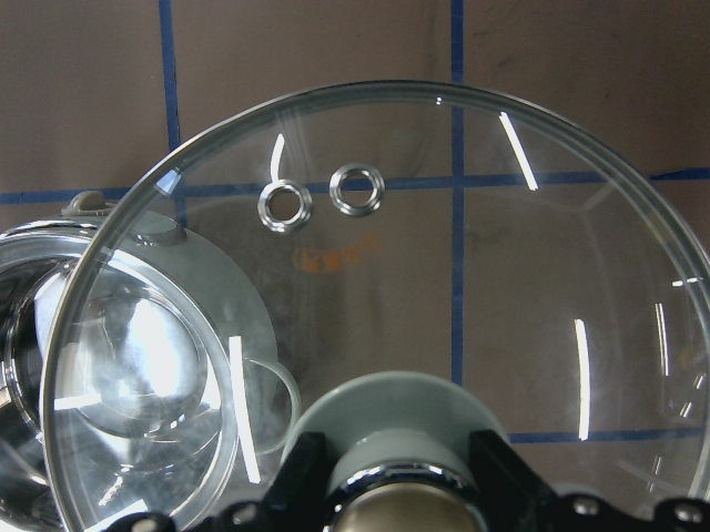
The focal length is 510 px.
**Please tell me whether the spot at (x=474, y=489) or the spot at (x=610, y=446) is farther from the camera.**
spot at (x=610, y=446)

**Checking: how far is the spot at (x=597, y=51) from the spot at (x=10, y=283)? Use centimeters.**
48.7

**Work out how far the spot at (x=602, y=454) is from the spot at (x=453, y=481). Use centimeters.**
42.1

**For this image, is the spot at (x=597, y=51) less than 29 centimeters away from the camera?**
No

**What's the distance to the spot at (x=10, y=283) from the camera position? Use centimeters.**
36.8

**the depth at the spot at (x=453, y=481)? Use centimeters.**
12.2

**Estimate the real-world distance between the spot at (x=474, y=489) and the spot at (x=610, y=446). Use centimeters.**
41.4

